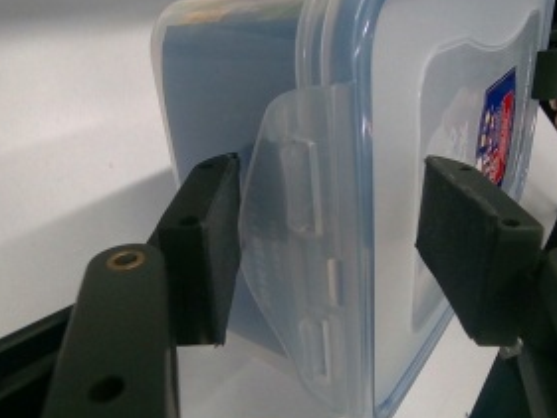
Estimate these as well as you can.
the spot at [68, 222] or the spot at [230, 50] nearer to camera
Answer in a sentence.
Weighing the spot at [68, 222] against the spot at [230, 50] for camera distance, the nearer is the spot at [230, 50].

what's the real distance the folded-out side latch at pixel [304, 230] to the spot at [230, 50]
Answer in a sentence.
The straight-line distance between the folded-out side latch at pixel [304, 230] and the spot at [230, 50] is 0.049 meters.

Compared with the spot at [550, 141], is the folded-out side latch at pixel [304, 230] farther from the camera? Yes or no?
No.

